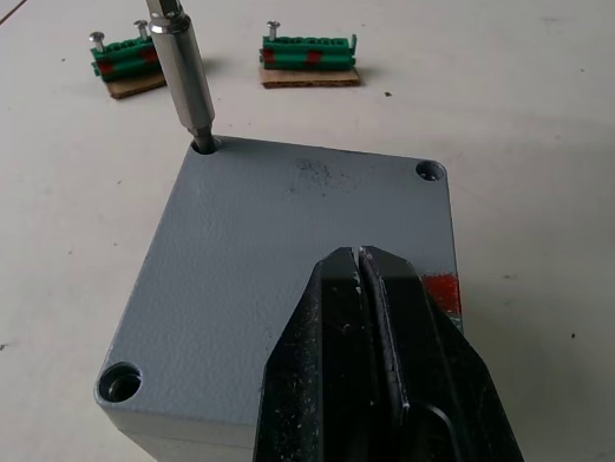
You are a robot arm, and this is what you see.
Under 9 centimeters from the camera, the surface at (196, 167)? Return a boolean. false
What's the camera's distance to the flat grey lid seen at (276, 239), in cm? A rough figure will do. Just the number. 11
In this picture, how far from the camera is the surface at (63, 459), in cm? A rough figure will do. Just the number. 13
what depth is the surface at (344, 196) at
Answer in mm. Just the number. 121
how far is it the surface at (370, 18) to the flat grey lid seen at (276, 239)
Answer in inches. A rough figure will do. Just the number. 8
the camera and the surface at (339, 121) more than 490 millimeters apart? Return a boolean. false
